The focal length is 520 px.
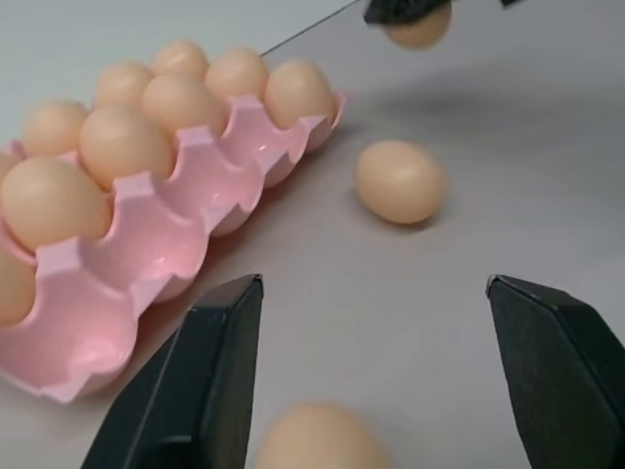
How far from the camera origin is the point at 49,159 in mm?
224

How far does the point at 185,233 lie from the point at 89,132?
2.66 inches

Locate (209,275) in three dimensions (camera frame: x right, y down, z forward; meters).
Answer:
(-0.047, 0.019, 0.238)

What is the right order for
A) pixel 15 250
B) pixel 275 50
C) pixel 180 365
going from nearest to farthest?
pixel 180 365 → pixel 15 250 → pixel 275 50

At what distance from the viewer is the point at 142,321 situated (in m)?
0.22

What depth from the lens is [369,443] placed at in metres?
0.14

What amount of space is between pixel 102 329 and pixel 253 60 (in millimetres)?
185

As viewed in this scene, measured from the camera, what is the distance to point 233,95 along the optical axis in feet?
0.99

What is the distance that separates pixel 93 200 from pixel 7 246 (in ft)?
0.12

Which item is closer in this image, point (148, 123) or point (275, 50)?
point (148, 123)

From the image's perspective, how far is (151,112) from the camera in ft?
0.89

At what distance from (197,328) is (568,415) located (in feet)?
0.18

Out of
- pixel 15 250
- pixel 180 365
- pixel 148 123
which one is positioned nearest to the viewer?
pixel 180 365

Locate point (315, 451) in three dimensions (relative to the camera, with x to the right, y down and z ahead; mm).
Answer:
(1, 58, 136)

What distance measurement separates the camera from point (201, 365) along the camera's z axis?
67 millimetres

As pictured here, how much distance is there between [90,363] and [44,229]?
0.06m

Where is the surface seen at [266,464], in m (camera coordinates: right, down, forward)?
(-0.013, 0.064, 0.141)

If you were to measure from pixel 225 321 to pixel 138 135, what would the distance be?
193 millimetres

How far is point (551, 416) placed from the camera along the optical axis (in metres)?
0.07

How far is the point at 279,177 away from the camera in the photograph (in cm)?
26.6

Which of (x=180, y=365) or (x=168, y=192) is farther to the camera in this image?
(x=168, y=192)

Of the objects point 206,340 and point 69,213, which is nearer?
point 206,340

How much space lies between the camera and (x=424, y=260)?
23.7cm
